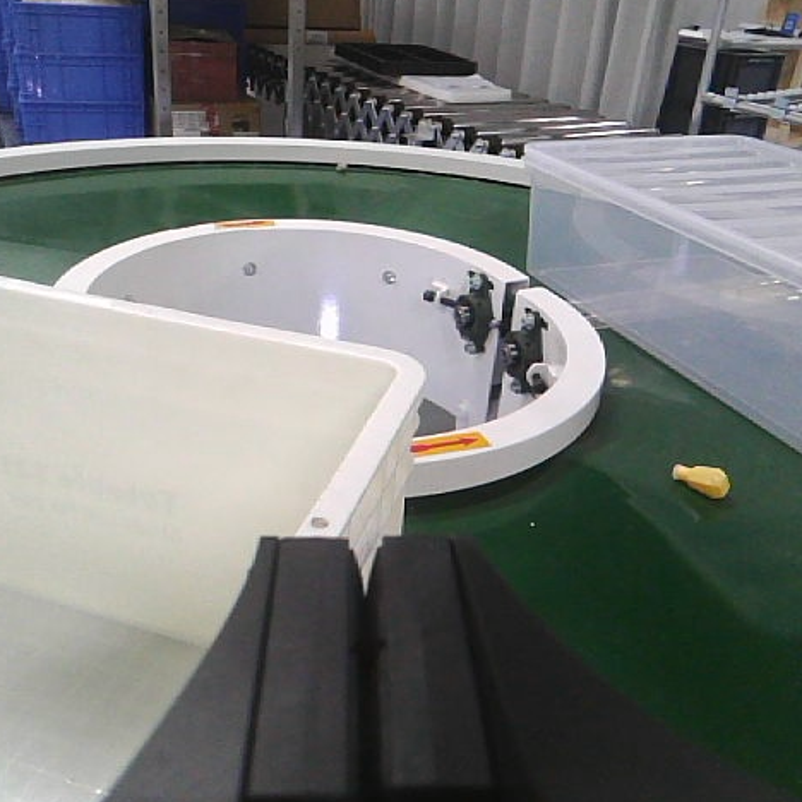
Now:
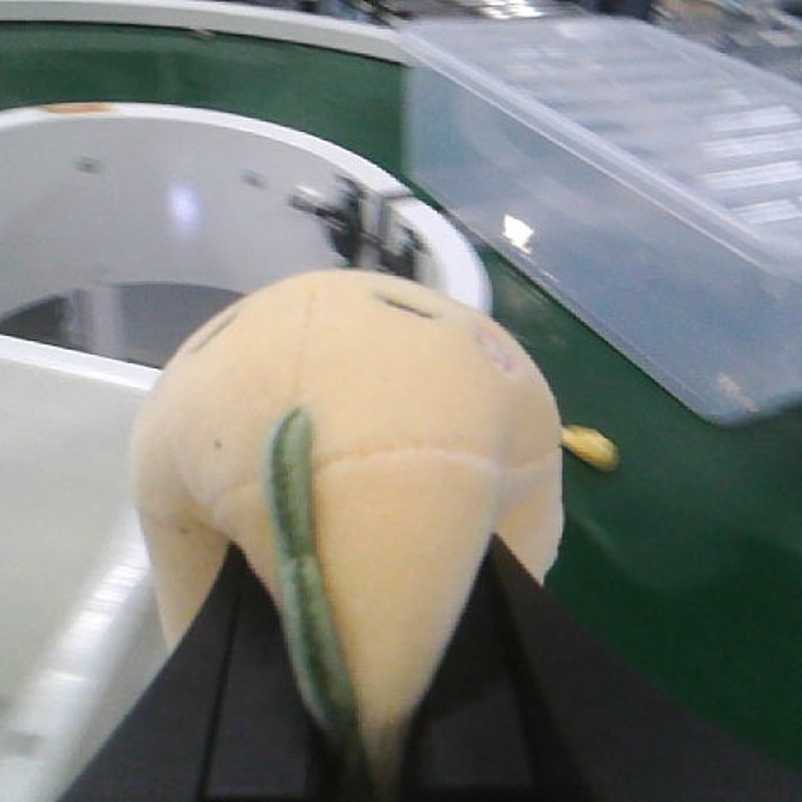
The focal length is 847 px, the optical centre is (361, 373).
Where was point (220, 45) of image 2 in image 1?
[354, 176]
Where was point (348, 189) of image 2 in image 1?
[477, 281]
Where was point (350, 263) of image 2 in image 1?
[478, 346]
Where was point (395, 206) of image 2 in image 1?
[519, 292]
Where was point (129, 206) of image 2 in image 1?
[282, 303]
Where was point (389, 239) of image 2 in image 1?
[515, 321]
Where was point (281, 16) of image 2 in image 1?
[410, 150]
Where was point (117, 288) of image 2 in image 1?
hidden
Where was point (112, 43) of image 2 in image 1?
[266, 176]
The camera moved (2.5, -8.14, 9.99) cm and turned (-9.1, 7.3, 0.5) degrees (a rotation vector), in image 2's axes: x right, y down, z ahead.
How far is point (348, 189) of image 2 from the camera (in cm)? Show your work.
Match in image 1: (477, 281)
Lens distortion: small
Corrected for the turn = (477, 281) rotated by (9.1, -7.3, -0.5) degrees = (369, 142)
Parallax in y = 142 - 189 = -47 px
Pixels from centre = 142 - 373 = -231 px
Depth = (focal length * move down - pixels from centre * move ahead) / parallax = (847 * (-8.14) - (-231) * 9.99) / (-47) = (-6894.58 - (-2307.69)) / (-47) = -4586.89 / (-47) = 97.6 cm
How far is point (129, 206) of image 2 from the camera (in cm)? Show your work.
Match in image 1: (282, 303)
Lens distortion: small
Corrected for the turn = (282, 303) rotated by (9.1, -7.3, -0.5) degrees = (166, 163)
Parallax in y = 163 - 206 = -43 px
Pixels from centre = 163 - 373 = -210 px
Depth = (focal length * move down - pixels from centre * move ahead) / parallax = (847 * (-8.14) - (-210) * 9.99) / (-43) = (-6894.58 - (-2097.9)) / (-43) = -4796.68 / (-43) = 111.6 cm
